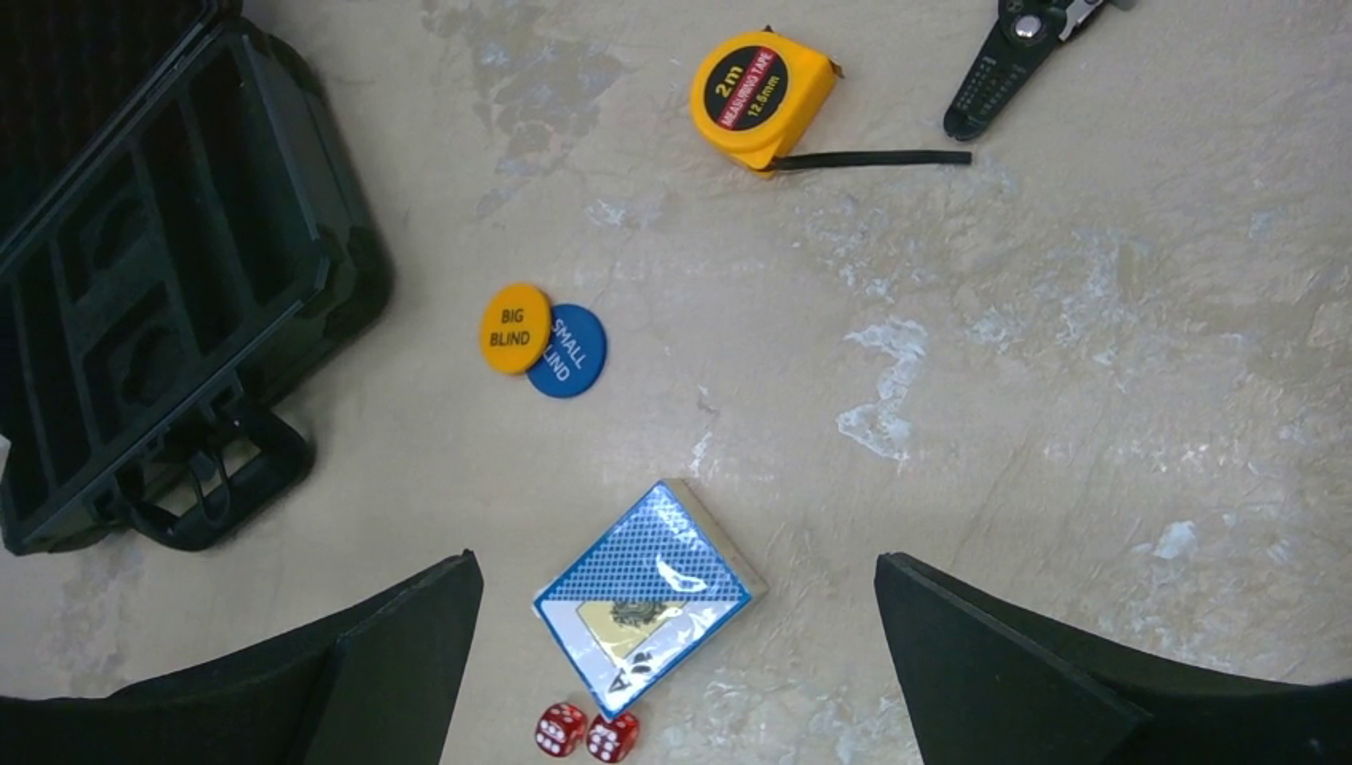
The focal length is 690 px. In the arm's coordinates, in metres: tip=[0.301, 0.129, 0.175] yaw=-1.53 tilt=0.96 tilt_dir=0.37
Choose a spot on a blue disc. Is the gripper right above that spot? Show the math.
Blue disc: pixel (565, 370)
Where the gripper would land: (843, 529)
Error right in the picture ~ -0.136 m
Error up in the picture ~ 0.078 m
Picture right, in the arm's axes = (cos(yaw), sin(yaw)) = (cos(-1.53), sin(-1.53)) = (0.041, -0.999)
Picture up, in the arm's axes = (-sin(yaw), cos(yaw)) = (0.999, 0.041)
Move = error right * picture right + error up * picture up = -0.136 * (0.041, -0.999) + 0.078 * (0.999, 0.041) = (0.072, 0.139) m
Target = tip + move = (0.301, 0.129) + (0.072, 0.139) = (0.373, 0.268) m
Distance to move = sqrt(0.072**2 + 0.139**2) = 0.157 m
Lined up (within 0.02 m)? 0.157 >= 0.02, so no
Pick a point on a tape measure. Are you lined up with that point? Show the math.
Tape measure: pixel (762, 83)
Where the gripper would land: (843, 529)
Error right in the picture ~ -0.021 m
Error up in the picture ~ 0.195 m
Picture right, in the arm's axes = (cos(yaw), sin(yaw)) = (cos(-1.53), sin(-1.53)) = (0.041, -0.999)
Picture up, in the arm's axes = (-sin(yaw), cos(yaw)) = (0.999, 0.041)
Move = error right * picture right + error up * picture up = -0.021 * (0.041, -0.999) + 0.195 * (0.999, 0.041) = (0.194, 0.029) m
Target = tip + move = (0.301, 0.129) + (0.194, 0.029) = (0.495, 0.158) m
Distance to move = sqrt(0.194**2 + 0.029**2) = 0.196 m
Lined up (within 0.02 m)? 0.196 >= 0.02, so no
